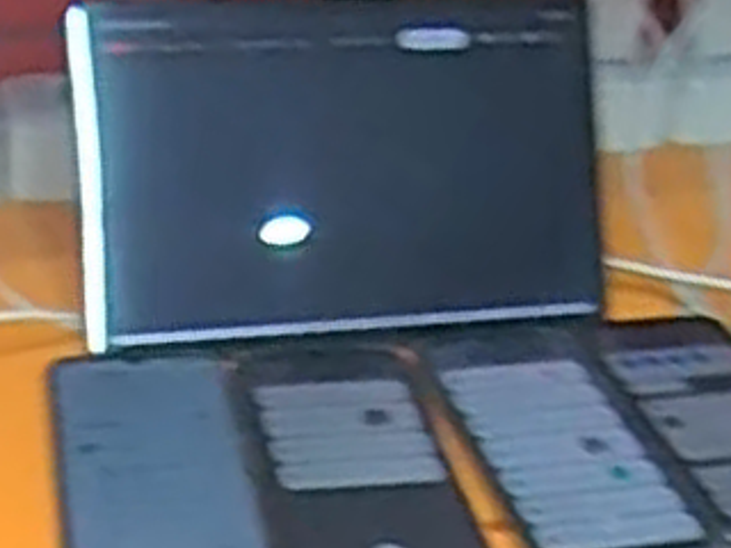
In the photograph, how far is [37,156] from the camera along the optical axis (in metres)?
0.851

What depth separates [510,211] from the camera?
29.79 inches

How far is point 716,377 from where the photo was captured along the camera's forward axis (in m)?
0.721

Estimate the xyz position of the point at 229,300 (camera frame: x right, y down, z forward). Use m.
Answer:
(-0.064, 0.012, 0.729)

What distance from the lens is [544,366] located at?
714 mm

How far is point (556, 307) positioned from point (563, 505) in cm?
16.0

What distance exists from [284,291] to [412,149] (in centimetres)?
9.1

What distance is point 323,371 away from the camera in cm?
69.6

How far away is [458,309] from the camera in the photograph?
754 mm

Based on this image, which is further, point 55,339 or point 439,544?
point 55,339

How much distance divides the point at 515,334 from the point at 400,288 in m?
0.059

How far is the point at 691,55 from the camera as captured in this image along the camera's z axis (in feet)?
3.218

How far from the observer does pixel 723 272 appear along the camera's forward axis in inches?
31.94

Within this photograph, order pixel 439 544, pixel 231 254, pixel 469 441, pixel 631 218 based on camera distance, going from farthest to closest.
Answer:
pixel 631 218 > pixel 231 254 > pixel 469 441 > pixel 439 544

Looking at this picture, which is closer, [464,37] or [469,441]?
[469,441]

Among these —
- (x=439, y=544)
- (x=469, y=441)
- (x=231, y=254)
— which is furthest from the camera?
(x=231, y=254)

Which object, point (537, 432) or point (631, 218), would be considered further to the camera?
point (631, 218)

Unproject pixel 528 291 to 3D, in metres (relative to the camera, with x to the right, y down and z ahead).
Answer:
(0.080, 0.008, 0.762)

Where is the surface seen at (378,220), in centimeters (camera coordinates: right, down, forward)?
(0.6, -2.6, 74.5)

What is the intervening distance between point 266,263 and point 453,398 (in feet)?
0.378

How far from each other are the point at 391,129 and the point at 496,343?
0.372ft

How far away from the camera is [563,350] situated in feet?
2.391

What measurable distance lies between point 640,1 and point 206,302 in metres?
0.380
